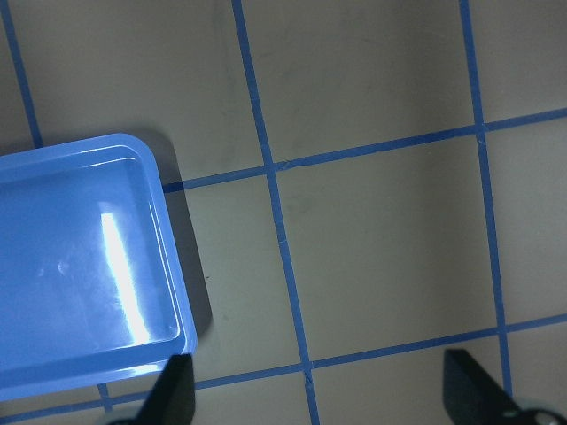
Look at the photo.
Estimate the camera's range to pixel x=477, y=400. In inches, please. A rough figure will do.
5 in

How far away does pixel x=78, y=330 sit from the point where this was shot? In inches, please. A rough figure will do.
19 in

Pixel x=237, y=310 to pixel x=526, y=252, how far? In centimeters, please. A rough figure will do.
34 cm

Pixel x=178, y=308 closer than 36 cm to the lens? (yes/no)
No

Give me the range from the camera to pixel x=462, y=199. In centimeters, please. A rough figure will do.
47 cm

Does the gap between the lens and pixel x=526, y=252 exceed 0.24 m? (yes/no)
Yes

